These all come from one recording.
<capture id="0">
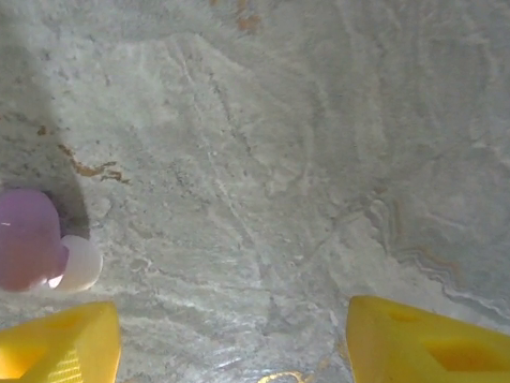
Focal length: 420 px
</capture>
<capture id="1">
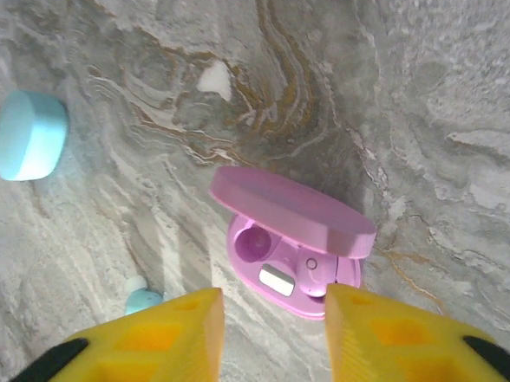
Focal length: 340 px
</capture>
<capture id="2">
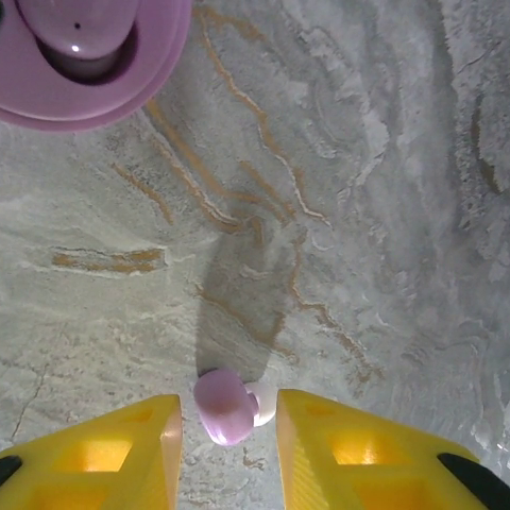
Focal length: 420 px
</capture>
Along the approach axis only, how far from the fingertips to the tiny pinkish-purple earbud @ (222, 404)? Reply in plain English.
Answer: That'd be 1.1cm.
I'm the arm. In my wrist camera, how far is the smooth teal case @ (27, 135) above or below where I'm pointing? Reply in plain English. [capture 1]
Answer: About 0.7cm up.
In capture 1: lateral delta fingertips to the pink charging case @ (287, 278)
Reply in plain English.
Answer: 0.6cm to the right, roughly.
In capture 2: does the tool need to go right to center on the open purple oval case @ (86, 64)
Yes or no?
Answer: no
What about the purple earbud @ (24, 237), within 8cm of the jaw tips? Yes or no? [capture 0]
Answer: yes
